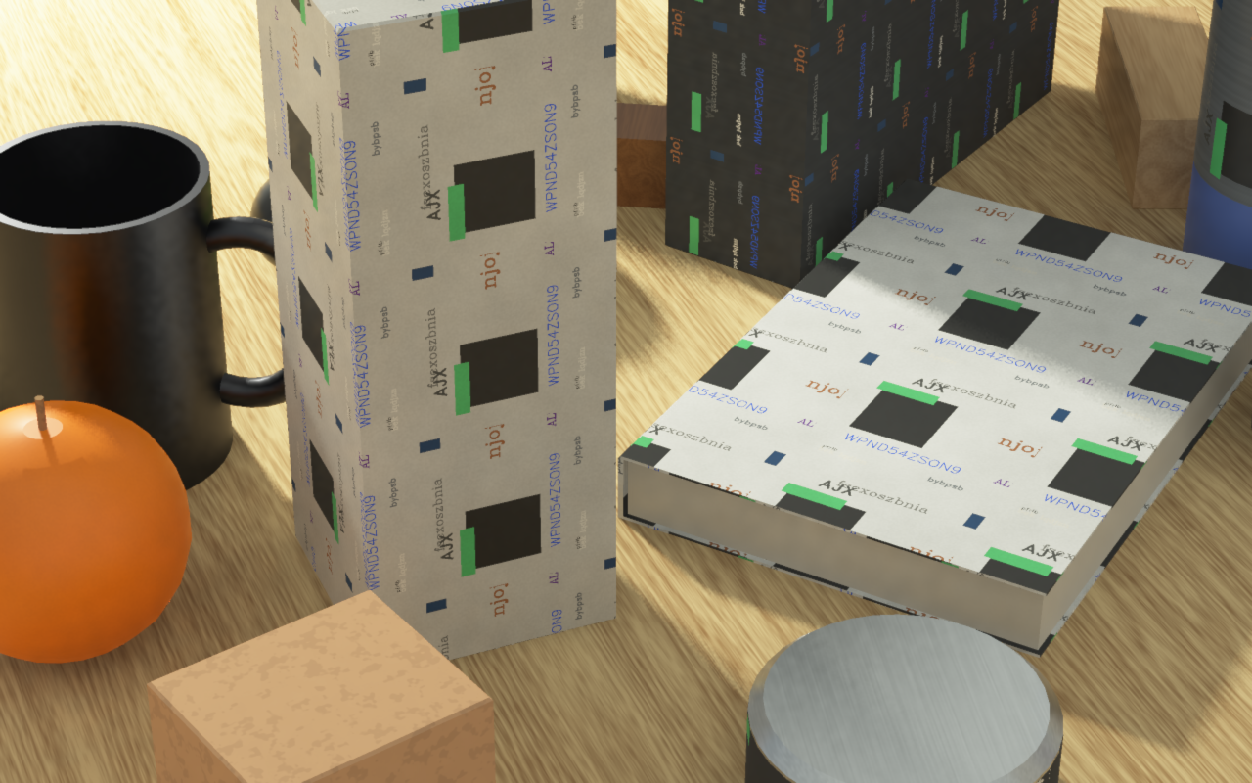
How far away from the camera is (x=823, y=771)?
2.427 feet

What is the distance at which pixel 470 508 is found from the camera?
2.654 ft

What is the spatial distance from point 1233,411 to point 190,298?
34.7cm

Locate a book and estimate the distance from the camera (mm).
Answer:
(953, 412), 906 mm

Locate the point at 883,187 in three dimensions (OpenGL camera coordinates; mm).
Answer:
(95, 75, -1046)

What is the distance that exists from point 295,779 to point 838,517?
0.225 meters

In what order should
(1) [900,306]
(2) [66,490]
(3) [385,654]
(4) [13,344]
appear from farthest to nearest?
(1) [900,306], (4) [13,344], (2) [66,490], (3) [385,654]

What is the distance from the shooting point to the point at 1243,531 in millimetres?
891

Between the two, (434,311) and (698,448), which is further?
(698,448)

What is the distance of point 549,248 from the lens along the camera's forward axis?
774 mm

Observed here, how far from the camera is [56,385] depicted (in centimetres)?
87.7

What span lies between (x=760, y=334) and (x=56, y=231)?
0.780 ft

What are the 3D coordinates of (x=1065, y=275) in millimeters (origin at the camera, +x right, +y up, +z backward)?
(152, 40, -979)

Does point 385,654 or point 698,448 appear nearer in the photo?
point 385,654

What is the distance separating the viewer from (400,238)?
2.472ft

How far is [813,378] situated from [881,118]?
144 millimetres

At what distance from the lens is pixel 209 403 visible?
2.967 ft

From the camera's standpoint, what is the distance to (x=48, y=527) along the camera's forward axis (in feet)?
2.591
